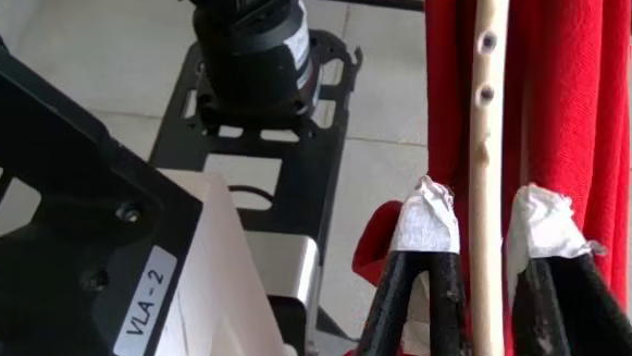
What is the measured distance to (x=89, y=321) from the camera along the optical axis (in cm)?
22.7

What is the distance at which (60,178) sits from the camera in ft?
0.824

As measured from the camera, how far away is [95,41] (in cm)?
144.2

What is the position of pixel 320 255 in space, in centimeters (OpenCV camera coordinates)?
(0.5, 5.8, 53.4)

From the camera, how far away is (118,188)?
0.253 meters

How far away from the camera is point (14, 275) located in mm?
239

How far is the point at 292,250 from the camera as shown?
521 millimetres

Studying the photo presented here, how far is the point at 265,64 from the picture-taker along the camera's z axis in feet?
1.861

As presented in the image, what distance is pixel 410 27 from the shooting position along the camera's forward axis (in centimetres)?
142.6

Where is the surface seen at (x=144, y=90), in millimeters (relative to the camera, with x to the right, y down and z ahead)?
(-301, -155, 1353)

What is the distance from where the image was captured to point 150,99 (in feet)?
4.389
